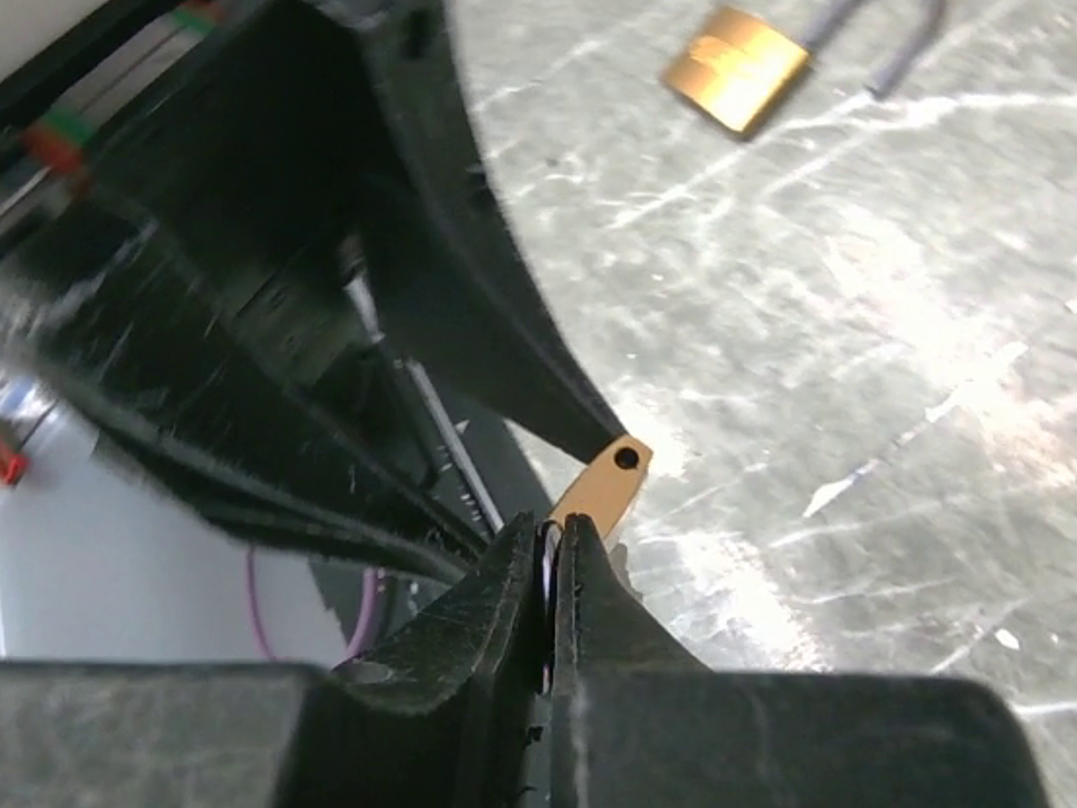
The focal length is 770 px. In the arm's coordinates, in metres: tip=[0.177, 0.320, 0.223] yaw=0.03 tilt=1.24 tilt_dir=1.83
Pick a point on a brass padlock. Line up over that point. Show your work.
Brass padlock: pixel (741, 63)
Spot straight below the gripper: (847, 604)
Offset right in the picture ~ -0.023 m
Offset up in the picture ~ 0.275 m
Picture right, in the arm's axes = (cos(yaw), sin(yaw)) = (cos(0.03), sin(0.03)) = (1.000, 0.030)
Picture up, in the arm's axes = (-sin(yaw), cos(yaw)) = (-0.030, 1.000)
Move = offset right * picture right + offset up * picture up = -0.023 * (1.000, 0.030) + 0.275 * (-0.030, 1.000) = (-0.031, 0.274) m
Goal = tip + move = (0.177, 0.320) + (-0.031, 0.274) = (0.146, 0.594) m
Distance to move = sqrt((-0.031)**2 + 0.274**2) = 0.276 m
Lined up already (within 0.02 m)? 0.276 >= 0.02, so no
